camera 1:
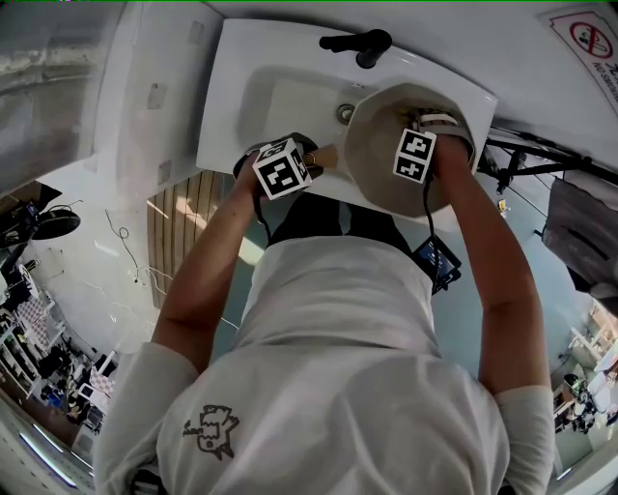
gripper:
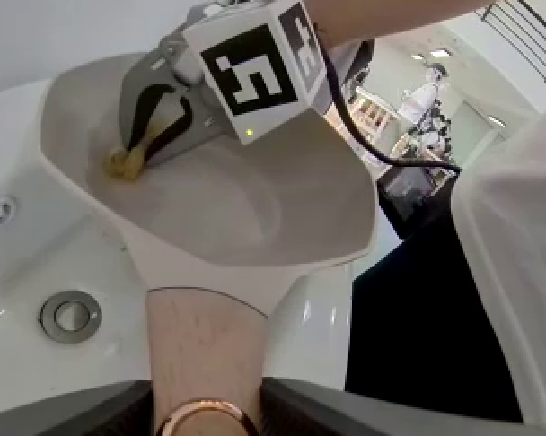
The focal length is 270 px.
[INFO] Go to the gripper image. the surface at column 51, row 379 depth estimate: 16.1 centimeters
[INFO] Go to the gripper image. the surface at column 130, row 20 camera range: 32.5 centimeters
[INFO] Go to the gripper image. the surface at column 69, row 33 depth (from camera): 24.3 centimeters
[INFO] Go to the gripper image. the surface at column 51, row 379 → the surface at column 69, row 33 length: 39.9 centimeters
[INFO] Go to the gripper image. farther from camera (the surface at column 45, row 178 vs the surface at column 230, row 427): The surface at column 45, row 178
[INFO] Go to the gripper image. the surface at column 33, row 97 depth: 20.6 centimeters
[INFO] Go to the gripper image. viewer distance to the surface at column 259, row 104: 18.5 centimeters
